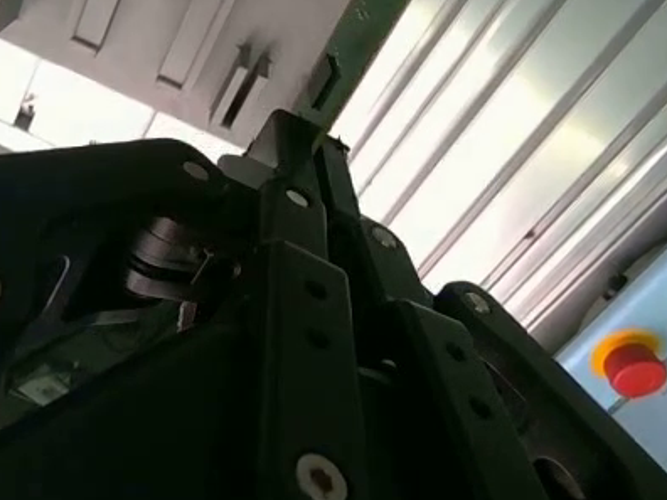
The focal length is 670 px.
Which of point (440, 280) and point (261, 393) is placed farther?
point (440, 280)

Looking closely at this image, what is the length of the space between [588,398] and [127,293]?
3.00 inches

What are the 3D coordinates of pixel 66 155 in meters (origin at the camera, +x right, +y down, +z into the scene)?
(-0.040, -0.014, 0.095)

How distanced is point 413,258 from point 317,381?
0.33m

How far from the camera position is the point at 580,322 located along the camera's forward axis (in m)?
0.44

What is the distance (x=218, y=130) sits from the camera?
1.097 feet

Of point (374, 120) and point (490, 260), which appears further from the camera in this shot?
point (490, 260)

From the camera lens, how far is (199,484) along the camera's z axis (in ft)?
0.22

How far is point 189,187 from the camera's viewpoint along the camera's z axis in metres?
0.11

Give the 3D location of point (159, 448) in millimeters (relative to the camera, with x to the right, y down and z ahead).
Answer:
(-18, 20, 67)

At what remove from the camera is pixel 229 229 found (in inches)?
4.54

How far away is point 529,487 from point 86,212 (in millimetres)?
65

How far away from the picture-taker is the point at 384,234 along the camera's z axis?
0.13 metres

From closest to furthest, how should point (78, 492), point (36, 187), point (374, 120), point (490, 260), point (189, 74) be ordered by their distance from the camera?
point (78, 492) → point (36, 187) → point (189, 74) → point (374, 120) → point (490, 260)

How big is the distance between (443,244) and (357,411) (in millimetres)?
327

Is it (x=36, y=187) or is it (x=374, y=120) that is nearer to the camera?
(x=36, y=187)

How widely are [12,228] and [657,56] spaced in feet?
1.11

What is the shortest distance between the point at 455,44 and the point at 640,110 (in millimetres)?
105

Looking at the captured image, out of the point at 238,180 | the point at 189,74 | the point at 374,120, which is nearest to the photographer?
the point at 238,180

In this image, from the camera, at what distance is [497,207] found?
0.38 m

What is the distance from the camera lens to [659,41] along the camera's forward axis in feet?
1.09

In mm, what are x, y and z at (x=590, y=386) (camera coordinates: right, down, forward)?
(147, 78, 411)

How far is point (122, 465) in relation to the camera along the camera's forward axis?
0.208 feet
